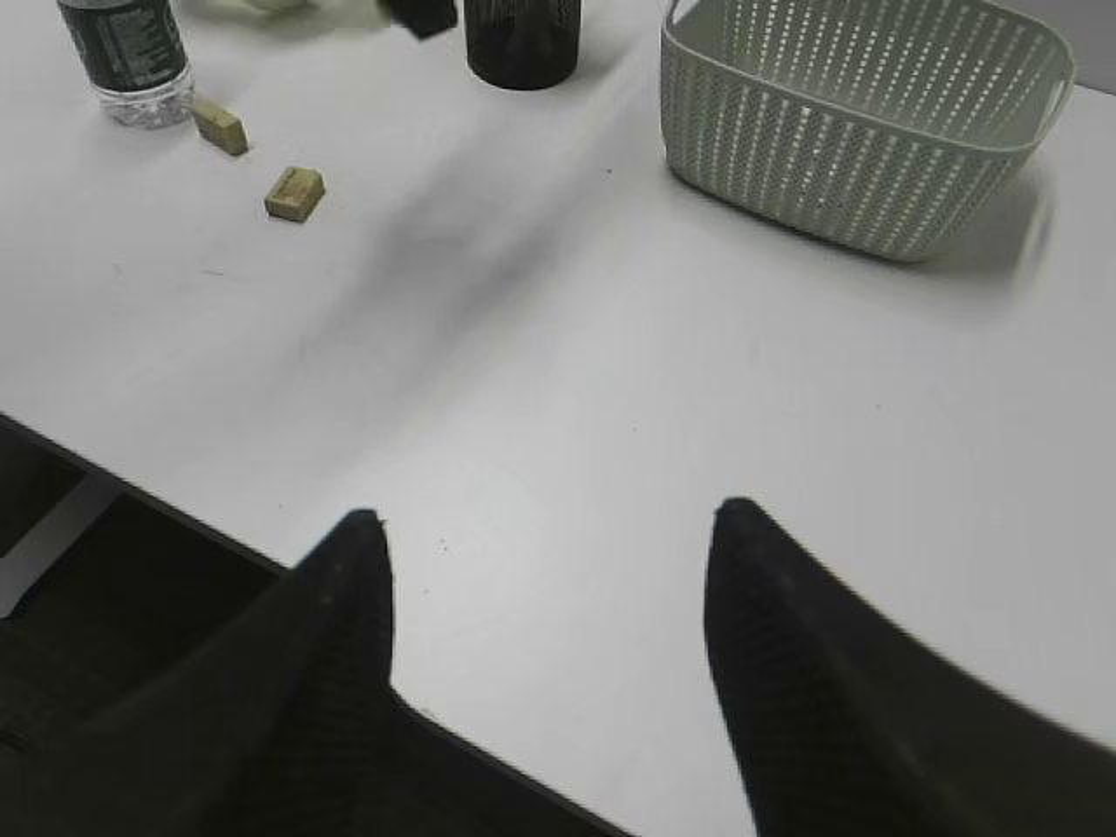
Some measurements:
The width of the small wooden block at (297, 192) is 0.9 inches.
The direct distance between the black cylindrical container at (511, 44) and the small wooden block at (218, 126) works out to 7.4 inches.
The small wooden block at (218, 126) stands 0.8 inches high.
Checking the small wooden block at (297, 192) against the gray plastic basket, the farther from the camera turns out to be the small wooden block.
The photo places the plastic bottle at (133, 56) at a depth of 19.5 inches.
